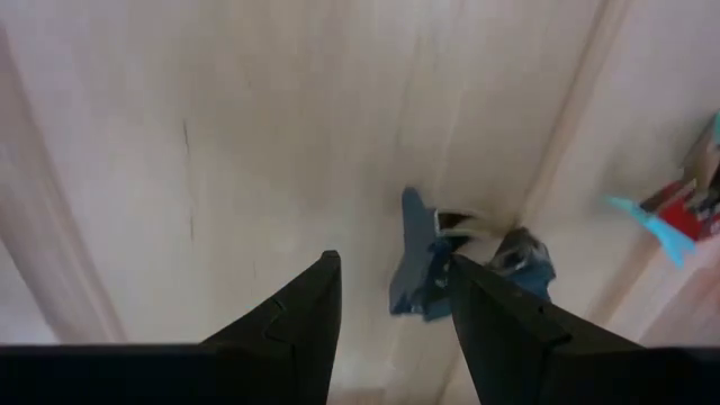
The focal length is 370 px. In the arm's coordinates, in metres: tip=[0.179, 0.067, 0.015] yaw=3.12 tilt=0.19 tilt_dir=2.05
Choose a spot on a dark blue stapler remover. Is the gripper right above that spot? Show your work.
Dark blue stapler remover: at (419, 268)
Spot straight below the gripper: (387, 236)
Gap right in the picture ≈ 0.009 m
Gap up in the picture ≈ -0.008 m
Picture right, in the arm's axes = (cos(yaw), sin(yaw)) = (cos(3.12), sin(3.12)) = (-1.000, 0.022)
Picture up, in the arm's axes = (-sin(yaw), cos(yaw)) = (-0.022, -1.000)
Move = gap right × picture right + gap up × picture up = 0.009 × (-1.000, 0.022) + (-0.008) × (-0.022, -1.000) = (-0.009, 0.008) m
Target = tip + move = (0.179, 0.067) + (-0.009, 0.008) = (0.170, 0.075) m
Distance to move = √((-0.009)² + 0.008²) = 0.012 m
Lined up (within 0.02 m)? 0.012 < 0.02, so yes
